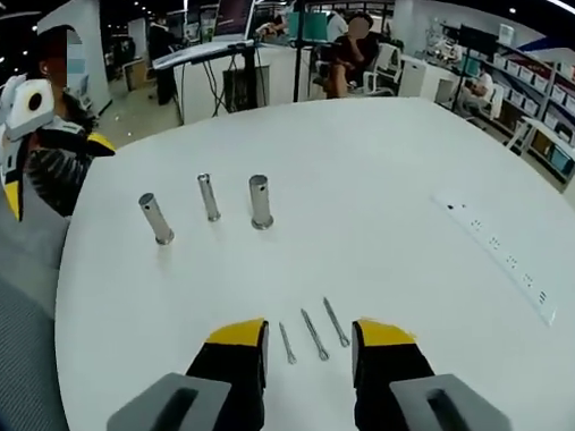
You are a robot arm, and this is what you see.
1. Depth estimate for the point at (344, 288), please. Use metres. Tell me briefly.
I'd estimate 0.2 meters.
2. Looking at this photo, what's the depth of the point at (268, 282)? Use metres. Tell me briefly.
Roughly 0.2 meters from the viewpoint.
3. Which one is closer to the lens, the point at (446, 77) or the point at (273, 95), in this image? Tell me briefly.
Looks like the point at (273, 95).
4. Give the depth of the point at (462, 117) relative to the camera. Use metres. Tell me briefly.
Estimated at 2.9 meters.
